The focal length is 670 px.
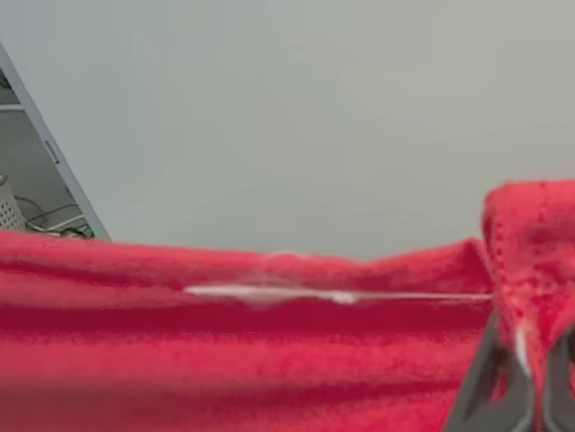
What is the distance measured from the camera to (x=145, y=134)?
0.900m

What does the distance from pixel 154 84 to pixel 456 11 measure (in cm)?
39.3

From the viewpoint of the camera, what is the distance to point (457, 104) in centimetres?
61.6

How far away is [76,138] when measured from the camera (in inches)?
38.88

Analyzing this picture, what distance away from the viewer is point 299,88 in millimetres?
716

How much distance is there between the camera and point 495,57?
566 mm

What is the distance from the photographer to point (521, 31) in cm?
53.8

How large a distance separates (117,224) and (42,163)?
1217 mm

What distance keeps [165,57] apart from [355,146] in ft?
0.753

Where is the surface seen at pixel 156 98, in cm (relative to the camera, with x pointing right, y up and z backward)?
(-13.9, 13.2, -84.8)

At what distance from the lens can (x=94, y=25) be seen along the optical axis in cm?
83.4

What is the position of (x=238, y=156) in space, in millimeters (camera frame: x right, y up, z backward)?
(-51, 68, -830)

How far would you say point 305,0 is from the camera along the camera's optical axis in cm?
65.1

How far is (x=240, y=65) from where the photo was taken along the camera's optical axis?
74.5cm

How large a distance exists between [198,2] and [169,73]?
4.33 inches

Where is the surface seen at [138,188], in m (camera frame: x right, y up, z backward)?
(-0.183, 0.034, -0.980)
